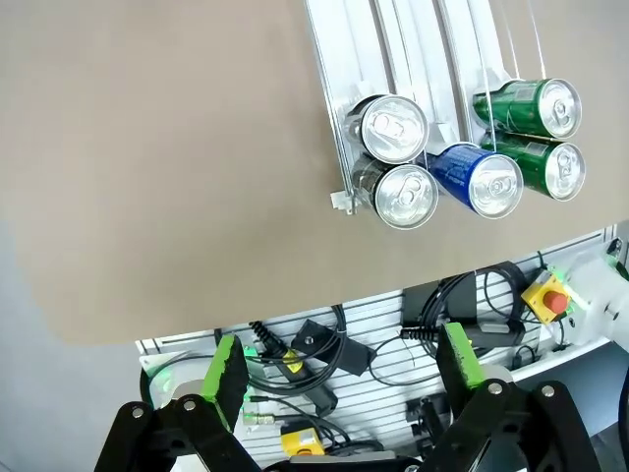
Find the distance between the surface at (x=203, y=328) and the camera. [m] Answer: 0.446 m.
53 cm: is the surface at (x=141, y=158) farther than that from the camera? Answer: No.
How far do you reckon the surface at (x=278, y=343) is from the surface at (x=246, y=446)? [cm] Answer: 32.1 cm.
